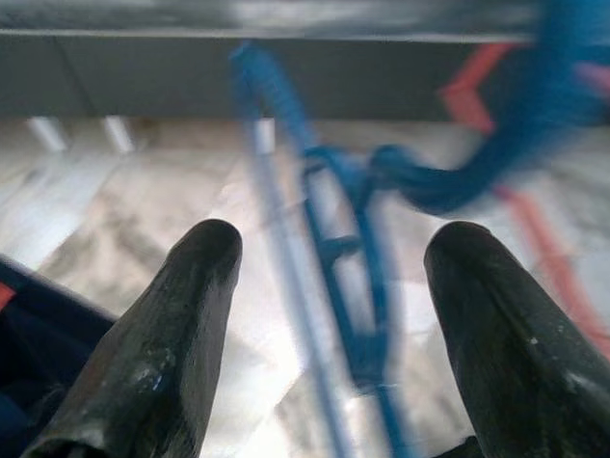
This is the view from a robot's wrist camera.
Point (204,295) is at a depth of 0.069 metres.
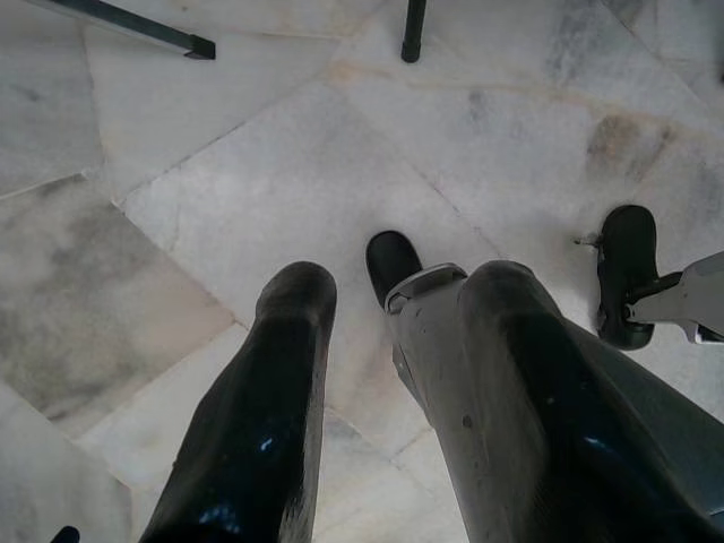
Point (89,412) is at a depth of 0.629 metres.
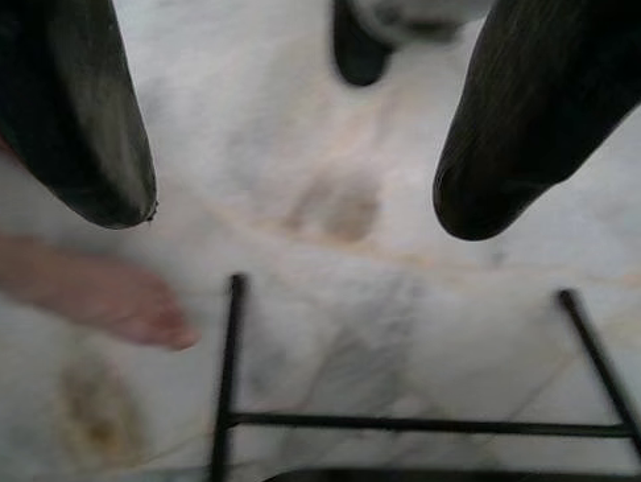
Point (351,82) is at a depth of 0.618 metres.
